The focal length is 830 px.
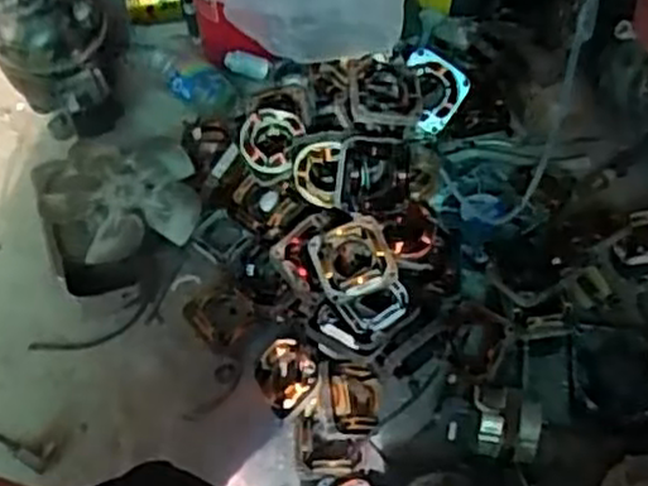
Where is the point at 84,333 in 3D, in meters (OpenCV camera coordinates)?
(-0.280, 0.107, 0.986)

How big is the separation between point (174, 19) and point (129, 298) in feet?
1.436

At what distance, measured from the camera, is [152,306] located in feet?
3.295

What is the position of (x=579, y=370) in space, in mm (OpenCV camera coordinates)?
(300, 150, 968)

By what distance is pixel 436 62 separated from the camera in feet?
3.297

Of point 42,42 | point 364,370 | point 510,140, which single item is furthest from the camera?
point 510,140

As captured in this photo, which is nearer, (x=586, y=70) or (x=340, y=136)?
(x=340, y=136)

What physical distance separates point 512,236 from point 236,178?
0.340 metres

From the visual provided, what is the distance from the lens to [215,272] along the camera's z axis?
102.7 cm

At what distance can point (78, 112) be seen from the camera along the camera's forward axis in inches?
40.60

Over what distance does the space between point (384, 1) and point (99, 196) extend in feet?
1.621

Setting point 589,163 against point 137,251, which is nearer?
point 137,251

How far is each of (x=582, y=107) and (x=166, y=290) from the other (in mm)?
596

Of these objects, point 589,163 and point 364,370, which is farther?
point 589,163

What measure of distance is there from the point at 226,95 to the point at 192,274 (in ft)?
0.798

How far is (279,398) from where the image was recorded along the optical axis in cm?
93.9

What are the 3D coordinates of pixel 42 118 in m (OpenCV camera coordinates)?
(-0.376, -0.167, 1.134)

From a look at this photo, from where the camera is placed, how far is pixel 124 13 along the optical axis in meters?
1.176

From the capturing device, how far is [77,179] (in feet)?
3.352

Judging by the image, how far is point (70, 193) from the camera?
1003 millimetres

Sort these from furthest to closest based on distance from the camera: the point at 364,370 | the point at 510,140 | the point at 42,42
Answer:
the point at 510,140 → the point at 42,42 → the point at 364,370

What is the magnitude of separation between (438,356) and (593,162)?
1.276ft

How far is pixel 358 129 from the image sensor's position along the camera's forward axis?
0.958 metres
